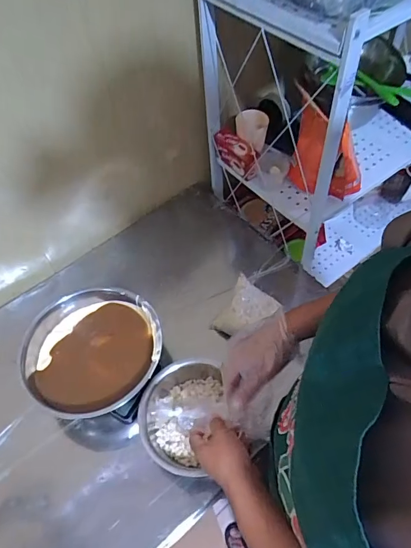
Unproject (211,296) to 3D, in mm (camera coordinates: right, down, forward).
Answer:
(13, 51, 935)

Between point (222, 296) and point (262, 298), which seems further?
point (222, 296)

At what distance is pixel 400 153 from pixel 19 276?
95.5 centimetres

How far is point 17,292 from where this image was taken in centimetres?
94.6

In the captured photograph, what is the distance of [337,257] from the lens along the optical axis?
127.4 centimetres

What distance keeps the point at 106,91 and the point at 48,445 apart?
67.5cm

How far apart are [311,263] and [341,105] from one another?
2.186 ft

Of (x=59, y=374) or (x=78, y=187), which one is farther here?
(x=78, y=187)

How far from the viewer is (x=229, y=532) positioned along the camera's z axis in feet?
4.059

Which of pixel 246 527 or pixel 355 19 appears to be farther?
pixel 355 19

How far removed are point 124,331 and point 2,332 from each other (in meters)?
0.291

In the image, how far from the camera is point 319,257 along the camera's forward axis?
4.167ft

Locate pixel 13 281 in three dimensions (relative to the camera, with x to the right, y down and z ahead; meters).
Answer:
(-0.436, 0.017, 0.930)

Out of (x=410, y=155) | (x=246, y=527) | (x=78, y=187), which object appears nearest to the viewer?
(x=246, y=527)

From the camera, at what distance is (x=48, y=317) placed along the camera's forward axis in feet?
2.601

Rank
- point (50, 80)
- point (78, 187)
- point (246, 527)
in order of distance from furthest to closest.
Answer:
point (78, 187)
point (50, 80)
point (246, 527)

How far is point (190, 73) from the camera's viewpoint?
909 mm

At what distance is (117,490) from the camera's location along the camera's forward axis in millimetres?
729

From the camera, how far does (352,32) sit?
53.8 centimetres

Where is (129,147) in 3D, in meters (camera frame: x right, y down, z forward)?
(-0.178, -0.296, 0.953)

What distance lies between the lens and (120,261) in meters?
1.023

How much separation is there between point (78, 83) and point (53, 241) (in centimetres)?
35.9

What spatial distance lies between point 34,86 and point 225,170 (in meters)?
0.471
